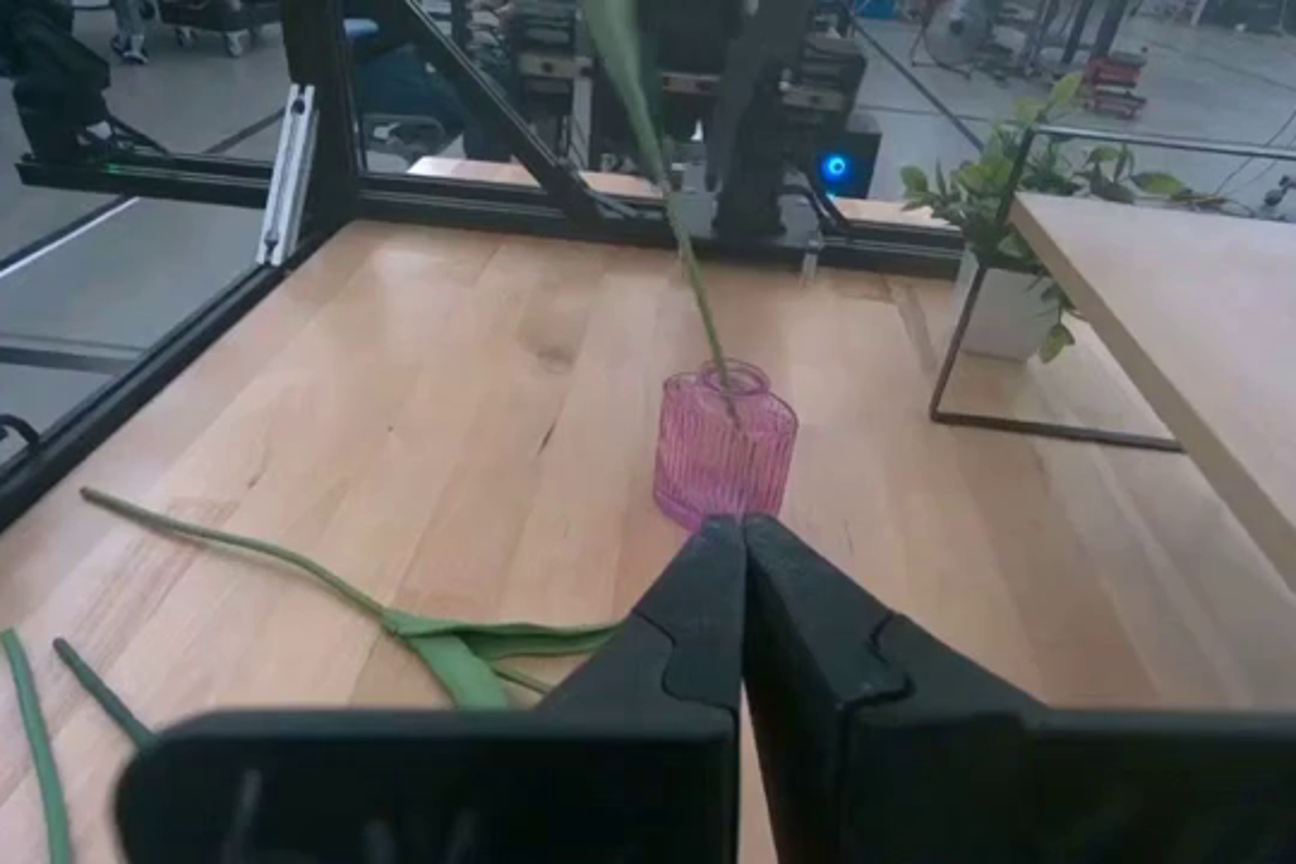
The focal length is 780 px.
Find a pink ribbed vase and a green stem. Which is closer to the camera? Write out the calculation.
Pink ribbed vase: at (723, 459), depth ≈ 35.9 cm
Green stem: at (56, 819), depth ≈ 24.6 cm
Depths: 24.6 < 35.9
Closer to the camera: green stem
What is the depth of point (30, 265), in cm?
215.5
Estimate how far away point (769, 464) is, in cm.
35.9
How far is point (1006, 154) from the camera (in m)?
0.487
